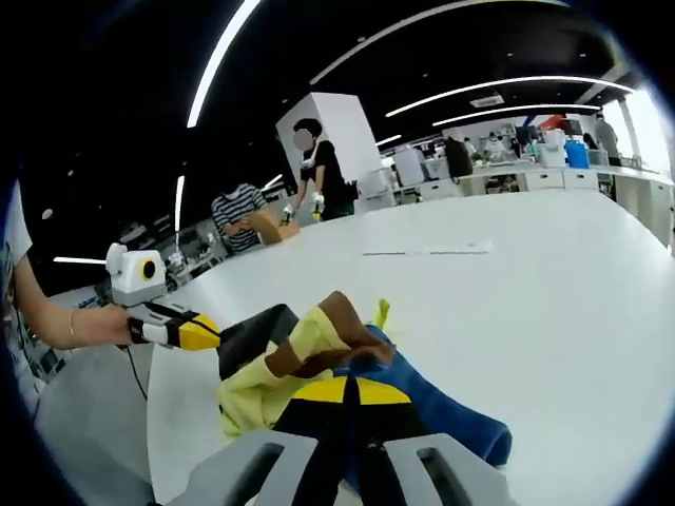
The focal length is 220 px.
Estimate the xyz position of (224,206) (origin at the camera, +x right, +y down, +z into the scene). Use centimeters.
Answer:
(-93.7, -51.4, 146.6)

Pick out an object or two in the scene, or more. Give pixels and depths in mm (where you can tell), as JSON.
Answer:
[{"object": "strip", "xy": [427, 251], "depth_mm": 430}, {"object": "table", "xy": [548, 295]}, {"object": "garment", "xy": [306, 353], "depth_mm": 137}]

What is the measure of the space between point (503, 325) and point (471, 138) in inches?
233.94

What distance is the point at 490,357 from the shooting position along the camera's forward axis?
16.1 centimetres

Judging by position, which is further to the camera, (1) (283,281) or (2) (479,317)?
(1) (283,281)

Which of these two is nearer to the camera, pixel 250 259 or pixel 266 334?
pixel 266 334

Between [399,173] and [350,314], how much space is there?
2539 millimetres

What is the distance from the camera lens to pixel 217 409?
0.192 meters

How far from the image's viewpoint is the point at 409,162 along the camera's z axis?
217.6 centimetres

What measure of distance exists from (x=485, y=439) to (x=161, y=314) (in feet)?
1.091

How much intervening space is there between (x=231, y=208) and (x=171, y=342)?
158.2 centimetres

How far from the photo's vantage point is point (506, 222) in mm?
419

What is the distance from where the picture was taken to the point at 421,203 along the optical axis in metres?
0.935

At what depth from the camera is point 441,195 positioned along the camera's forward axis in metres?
2.089

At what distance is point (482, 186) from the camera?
361.1cm

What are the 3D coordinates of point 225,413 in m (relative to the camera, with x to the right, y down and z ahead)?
(-0.096, 0.111, 0.132)

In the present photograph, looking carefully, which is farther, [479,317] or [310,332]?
[479,317]

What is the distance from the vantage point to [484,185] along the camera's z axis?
365.5 centimetres
